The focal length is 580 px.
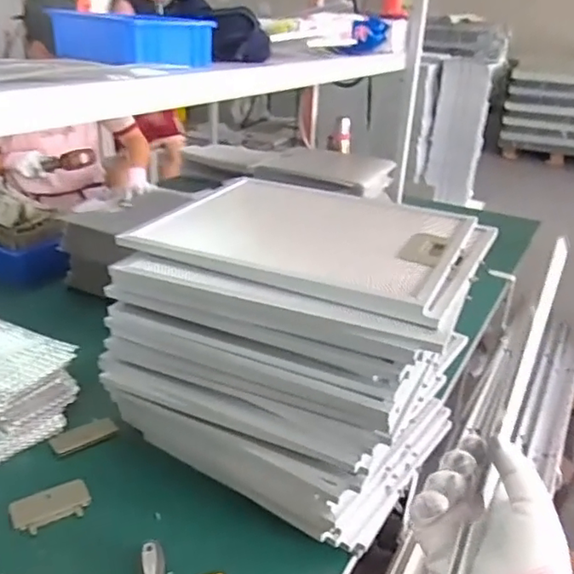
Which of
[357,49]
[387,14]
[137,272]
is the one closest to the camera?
[137,272]

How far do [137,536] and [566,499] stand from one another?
4.366 feet

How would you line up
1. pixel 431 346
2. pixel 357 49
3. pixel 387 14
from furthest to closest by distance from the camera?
pixel 387 14, pixel 357 49, pixel 431 346

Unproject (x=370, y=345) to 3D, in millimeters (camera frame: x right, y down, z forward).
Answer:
(75, 53, 525)

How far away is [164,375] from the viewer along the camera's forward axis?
2.180ft

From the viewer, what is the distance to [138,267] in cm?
59.8

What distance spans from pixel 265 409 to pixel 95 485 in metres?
0.266

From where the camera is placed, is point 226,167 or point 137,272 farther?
point 226,167

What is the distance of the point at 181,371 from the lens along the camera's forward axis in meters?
0.652

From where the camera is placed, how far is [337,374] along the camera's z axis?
21.80 inches

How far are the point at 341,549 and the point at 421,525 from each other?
0.827 feet

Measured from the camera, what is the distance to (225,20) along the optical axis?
1006 mm

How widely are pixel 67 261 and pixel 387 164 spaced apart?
931mm

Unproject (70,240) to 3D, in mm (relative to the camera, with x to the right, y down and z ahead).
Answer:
(-429, -92, 1142)

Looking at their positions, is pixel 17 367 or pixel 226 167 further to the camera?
pixel 226 167

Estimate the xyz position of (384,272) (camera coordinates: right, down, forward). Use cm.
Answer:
(9.5, -1.5, 56.2)

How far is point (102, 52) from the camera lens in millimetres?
923

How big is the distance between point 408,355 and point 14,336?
1.993ft

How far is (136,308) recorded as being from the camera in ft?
2.136

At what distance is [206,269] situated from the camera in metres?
0.595

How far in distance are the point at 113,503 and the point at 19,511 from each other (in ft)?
0.349

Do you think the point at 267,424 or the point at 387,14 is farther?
the point at 387,14

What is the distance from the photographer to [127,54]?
896 millimetres
